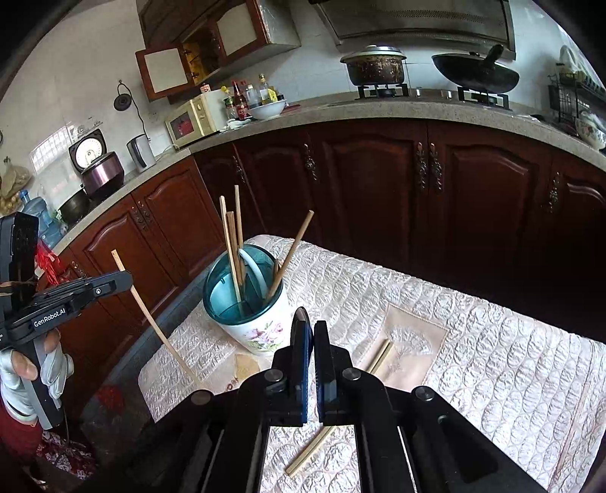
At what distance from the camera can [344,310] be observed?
1.240 feet

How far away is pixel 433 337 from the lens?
0.288 m

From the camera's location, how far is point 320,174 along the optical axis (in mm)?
814

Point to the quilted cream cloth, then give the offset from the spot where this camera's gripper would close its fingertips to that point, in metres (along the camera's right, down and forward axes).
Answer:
(474, 341), offset (0.232, 0.063, 0.122)

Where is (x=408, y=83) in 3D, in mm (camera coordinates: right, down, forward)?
(493, -895, 777)

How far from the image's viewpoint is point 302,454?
23.0 cm

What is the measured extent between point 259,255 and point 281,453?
287 millimetres

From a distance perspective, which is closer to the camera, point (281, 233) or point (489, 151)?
point (489, 151)

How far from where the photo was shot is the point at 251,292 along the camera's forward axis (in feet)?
1.202

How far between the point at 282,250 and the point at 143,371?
403 millimetres

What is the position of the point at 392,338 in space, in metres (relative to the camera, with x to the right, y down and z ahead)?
(0.130, 0.103, 0.324)

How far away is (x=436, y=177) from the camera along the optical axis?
23.00 inches

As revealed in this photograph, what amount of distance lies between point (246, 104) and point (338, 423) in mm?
1436

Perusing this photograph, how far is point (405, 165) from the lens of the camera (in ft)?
2.036

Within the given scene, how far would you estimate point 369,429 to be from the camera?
54mm

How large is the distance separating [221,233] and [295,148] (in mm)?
874

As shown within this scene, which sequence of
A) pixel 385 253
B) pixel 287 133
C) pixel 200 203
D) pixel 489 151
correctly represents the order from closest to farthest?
pixel 489 151 → pixel 287 133 → pixel 385 253 → pixel 200 203

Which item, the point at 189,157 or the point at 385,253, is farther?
the point at 189,157
